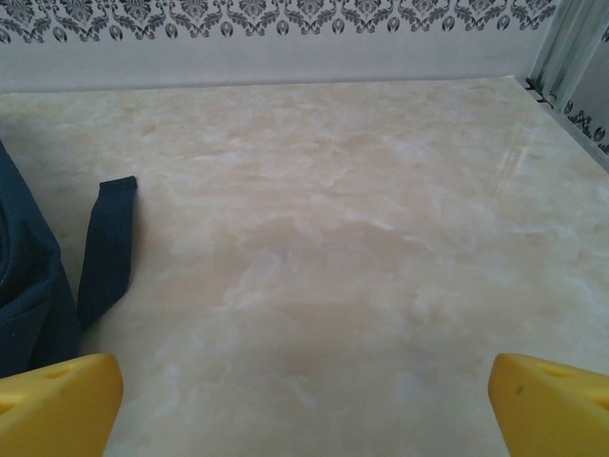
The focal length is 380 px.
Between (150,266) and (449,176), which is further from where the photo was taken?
(449,176)

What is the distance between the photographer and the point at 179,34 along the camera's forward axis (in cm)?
40.0

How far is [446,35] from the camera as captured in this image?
409mm

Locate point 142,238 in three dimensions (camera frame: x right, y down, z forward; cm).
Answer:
(-10.5, 0.4, 24.2)

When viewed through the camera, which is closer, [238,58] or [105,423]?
[105,423]

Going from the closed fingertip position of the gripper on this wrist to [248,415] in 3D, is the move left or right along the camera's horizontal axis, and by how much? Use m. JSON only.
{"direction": "left", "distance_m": 0.025}

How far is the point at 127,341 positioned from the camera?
191 millimetres

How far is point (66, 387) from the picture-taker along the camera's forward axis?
0.073m

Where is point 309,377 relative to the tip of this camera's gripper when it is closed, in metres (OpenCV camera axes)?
(0.002, 0.033, 0.084)

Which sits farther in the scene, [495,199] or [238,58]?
[238,58]

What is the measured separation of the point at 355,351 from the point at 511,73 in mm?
415

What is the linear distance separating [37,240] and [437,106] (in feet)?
1.116

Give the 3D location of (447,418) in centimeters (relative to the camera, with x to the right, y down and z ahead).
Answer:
(6.3, 8.2, 16.4)

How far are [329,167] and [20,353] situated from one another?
22.2 cm

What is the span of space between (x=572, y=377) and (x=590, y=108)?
0.435 meters

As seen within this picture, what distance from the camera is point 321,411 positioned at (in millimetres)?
166

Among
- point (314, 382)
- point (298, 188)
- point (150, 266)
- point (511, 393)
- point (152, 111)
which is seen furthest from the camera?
point (152, 111)

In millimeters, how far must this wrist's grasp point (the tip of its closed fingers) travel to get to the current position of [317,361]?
94

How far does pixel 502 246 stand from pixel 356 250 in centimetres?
9.3

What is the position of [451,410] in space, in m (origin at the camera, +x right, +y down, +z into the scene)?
(0.066, 0.080, 0.166)

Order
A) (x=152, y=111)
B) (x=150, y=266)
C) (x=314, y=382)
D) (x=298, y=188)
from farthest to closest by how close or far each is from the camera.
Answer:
1. (x=152, y=111)
2. (x=298, y=188)
3. (x=150, y=266)
4. (x=314, y=382)

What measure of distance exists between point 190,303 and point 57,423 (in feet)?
0.451

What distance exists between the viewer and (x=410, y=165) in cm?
29.4

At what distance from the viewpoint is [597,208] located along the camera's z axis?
257 millimetres

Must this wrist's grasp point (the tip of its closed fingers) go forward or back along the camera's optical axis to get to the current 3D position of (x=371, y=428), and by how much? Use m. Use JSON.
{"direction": "forward", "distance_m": 0.068}

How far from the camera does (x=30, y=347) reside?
138 millimetres

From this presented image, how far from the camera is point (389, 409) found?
6.55 inches
